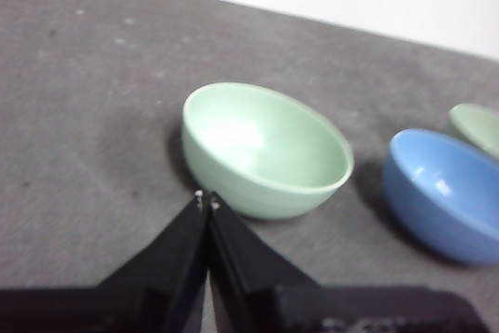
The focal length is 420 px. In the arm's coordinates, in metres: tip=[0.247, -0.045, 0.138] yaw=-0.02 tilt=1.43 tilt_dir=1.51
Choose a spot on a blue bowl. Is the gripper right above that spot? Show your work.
Blue bowl: pixel (439, 180)
Going straight down, the gripper lands: below the image
Offset right in the image ≈ 0.269 m
Offset up in the image ≈ 0.238 m
Image right, in the arm's axes = (cos(yaw), sin(yaw)) = (cos(-0.02), sin(-0.02)) = (1.000, -0.020)
Image up, in the arm's axes = (-sin(yaw), cos(yaw)) = (0.020, 1.000)
Move = offset right · image right + offset up · image up = 0.269 · (1.000, -0.020) + 0.238 · (0.020, 1.000) = (0.274, 0.233) m
New position = tip + move = (0.247, -0.045) + (0.274, 0.233) = (0.521, 0.188) m
Distance to move = √(0.274² + 0.233²) = 0.360 m
Lined up (within 0.02 m)? 0.360 ≥ 0.02, so no
